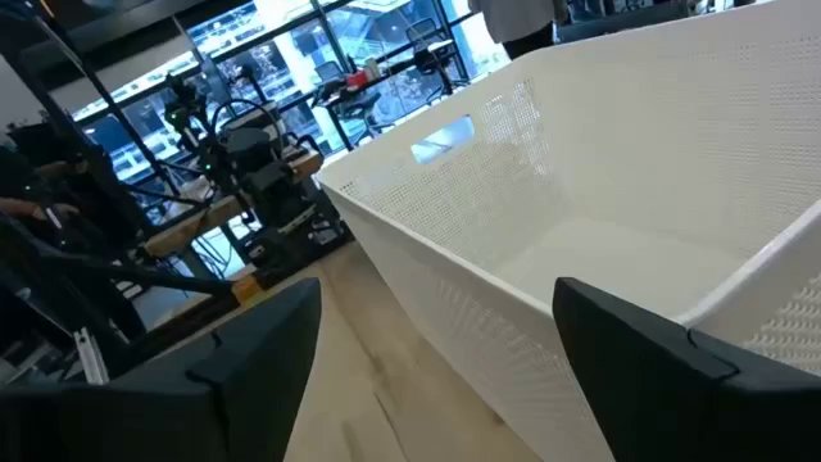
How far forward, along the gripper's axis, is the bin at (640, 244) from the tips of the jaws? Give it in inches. Approximately 12.5 inches.
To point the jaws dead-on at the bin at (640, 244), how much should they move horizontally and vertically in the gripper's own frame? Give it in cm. Right: 23.8 centimeters, then down: 11.3 centimeters.
